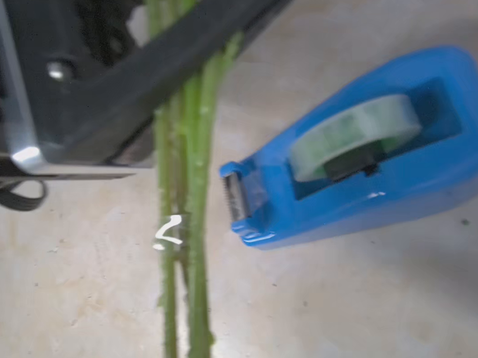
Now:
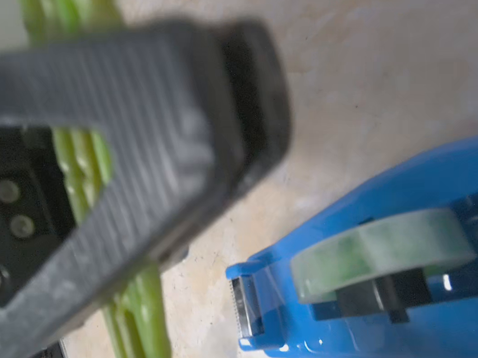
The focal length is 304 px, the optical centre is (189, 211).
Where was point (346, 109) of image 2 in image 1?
[295, 83]
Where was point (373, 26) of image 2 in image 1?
[314, 21]
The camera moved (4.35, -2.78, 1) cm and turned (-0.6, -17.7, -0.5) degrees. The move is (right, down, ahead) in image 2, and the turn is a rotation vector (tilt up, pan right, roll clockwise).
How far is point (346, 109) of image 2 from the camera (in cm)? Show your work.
Match in image 1: (295, 83)
Lens distortion: small, but non-square pixels can throw off triangulation
Estimated depth ≈ 14.7 cm
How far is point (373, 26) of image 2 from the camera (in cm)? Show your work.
Match in image 1: (314, 21)
Lens distortion: small, but non-square pixels can throw off triangulation
Estimated depth ≈ 14.0 cm
